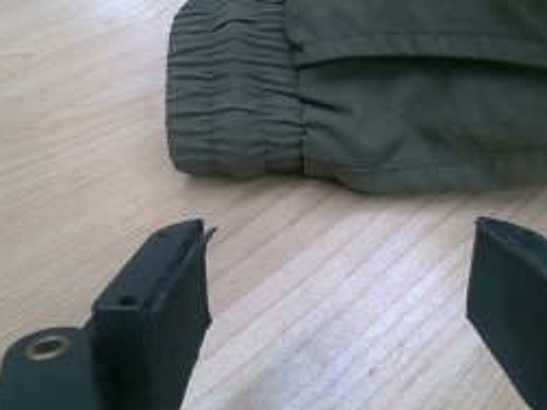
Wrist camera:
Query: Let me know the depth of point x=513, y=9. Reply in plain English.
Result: From the look of it, point x=513, y=9 is 135 mm from the camera.
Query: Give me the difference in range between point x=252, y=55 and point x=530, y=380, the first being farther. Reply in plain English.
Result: The depth gap between point x=530, y=380 and the farther point x=252, y=55 is 95 mm.
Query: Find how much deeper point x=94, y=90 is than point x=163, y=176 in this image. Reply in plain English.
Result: Seen from the camera, point x=94, y=90 lies further off than point x=163, y=176 by about 34 mm.
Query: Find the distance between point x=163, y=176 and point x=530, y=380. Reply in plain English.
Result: Between point x=163, y=176 and point x=530, y=380, the distance is 144 mm.
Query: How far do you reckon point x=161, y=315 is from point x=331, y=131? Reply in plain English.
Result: The 3D distance between point x=161, y=315 and point x=331, y=131 comes to 108 mm.
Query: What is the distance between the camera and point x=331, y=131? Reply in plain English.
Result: The distance from the camera to point x=331, y=131 comes out to 164 mm.
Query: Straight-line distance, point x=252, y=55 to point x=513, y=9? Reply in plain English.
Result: The vector from point x=252, y=55 to point x=513, y=9 has a length of 85 mm.
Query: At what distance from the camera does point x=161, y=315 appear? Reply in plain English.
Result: Point x=161, y=315 is at a depth of 73 mm.
